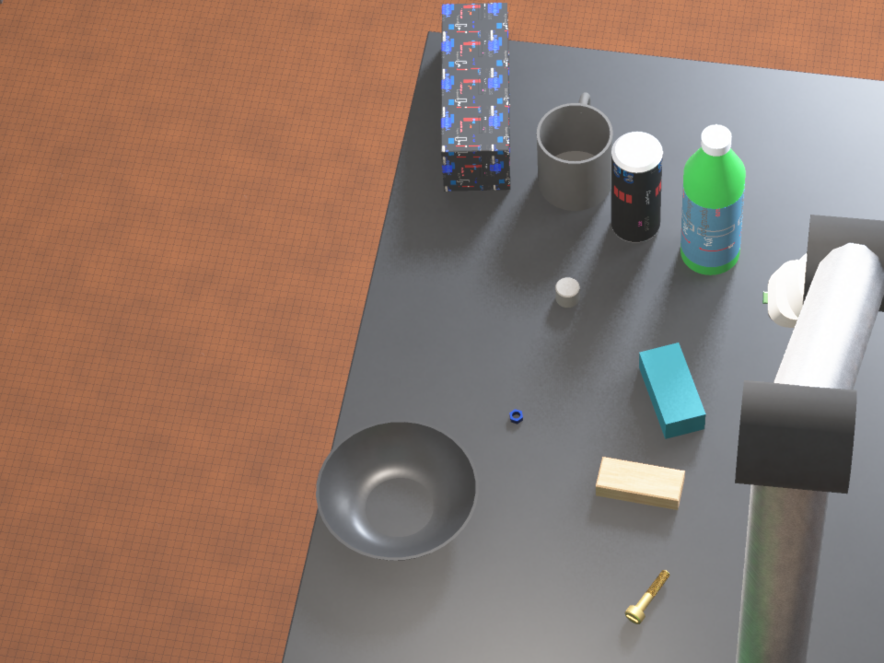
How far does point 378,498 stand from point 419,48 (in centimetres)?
157.5

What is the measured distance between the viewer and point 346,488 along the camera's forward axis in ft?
9.593

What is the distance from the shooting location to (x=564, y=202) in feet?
10.201

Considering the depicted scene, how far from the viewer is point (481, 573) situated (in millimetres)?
2877

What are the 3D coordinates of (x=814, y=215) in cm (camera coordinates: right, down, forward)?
(31.4, -9.7, 242.2)

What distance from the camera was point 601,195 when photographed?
3.115 m

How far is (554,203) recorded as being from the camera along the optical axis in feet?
10.238

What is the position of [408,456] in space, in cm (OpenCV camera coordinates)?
(-3.4, 12.8, 294.2)

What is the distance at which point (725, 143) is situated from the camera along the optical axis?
2.910 metres

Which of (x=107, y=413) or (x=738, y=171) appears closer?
(x=738, y=171)

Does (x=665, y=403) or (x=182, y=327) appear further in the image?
(x=182, y=327)

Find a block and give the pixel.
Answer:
(671,390)

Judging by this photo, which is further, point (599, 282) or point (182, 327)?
point (182, 327)

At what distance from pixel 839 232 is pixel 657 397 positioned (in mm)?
576

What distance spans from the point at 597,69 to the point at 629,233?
0.243 m

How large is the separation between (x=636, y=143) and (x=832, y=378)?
2.798 ft

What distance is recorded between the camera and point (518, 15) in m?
4.408

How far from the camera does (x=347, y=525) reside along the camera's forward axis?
2900 millimetres

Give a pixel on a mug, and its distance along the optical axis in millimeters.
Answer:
(575, 156), 3155 millimeters
